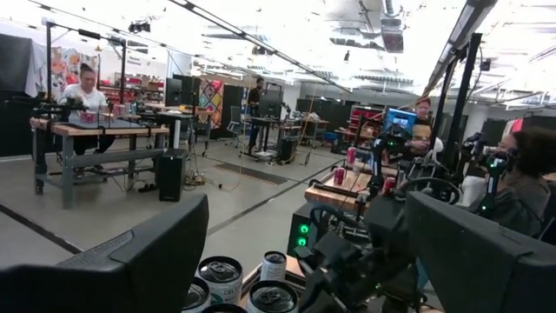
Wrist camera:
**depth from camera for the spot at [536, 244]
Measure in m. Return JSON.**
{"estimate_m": 0.06}

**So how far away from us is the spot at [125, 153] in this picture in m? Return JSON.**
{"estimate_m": 3.47}

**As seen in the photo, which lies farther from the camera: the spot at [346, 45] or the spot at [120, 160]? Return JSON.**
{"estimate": "spot at [346, 45]"}

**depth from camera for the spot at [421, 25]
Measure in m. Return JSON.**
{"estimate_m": 4.58}

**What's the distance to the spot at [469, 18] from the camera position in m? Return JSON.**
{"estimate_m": 2.51}

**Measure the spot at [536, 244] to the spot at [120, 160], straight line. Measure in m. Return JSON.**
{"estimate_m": 3.90}

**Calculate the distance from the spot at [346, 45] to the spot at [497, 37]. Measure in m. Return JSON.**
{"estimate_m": 2.42}

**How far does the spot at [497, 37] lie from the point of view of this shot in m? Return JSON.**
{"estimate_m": 4.50}

